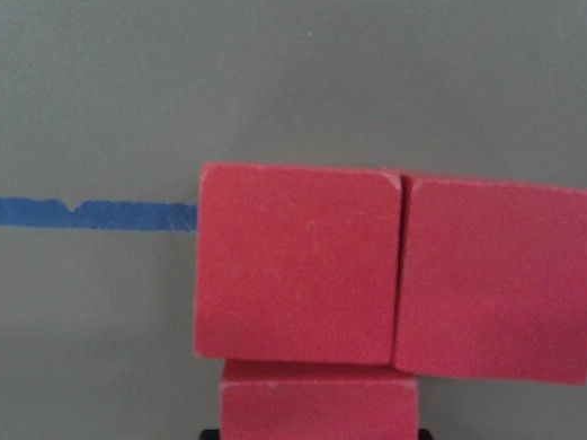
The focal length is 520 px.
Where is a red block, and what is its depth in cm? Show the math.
Position in the image: (296, 273)
Endpoints: (198, 260), (397, 268)
Size in pixels = √((397 − 198)² + (268 − 260)²) = 199 px
Actual size ≈ 5.0 cm
Depth = focal length × actual size / size in pixels = 520 × 5.0 / 199 = 13.1 cm
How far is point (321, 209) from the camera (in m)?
0.132
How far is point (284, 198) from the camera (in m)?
0.132
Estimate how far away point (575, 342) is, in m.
0.134
